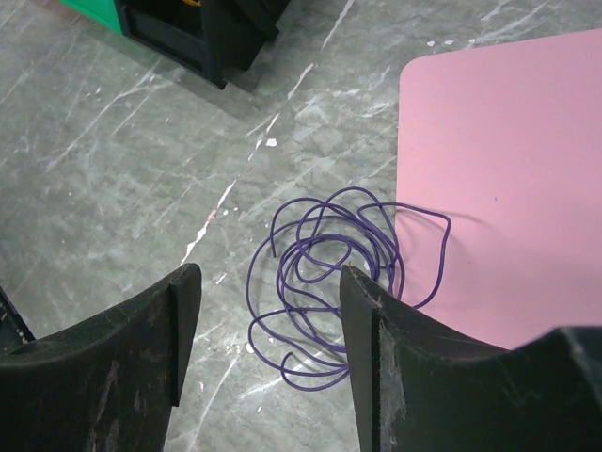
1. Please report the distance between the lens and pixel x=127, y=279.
32.0cm
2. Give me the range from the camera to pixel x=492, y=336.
21.5cm
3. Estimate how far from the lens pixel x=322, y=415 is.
24.2cm
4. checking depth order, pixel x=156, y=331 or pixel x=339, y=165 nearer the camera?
Pixel x=156, y=331
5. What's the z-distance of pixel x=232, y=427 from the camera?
26.2cm
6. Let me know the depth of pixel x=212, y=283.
28.9cm
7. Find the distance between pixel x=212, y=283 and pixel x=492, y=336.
17.9cm
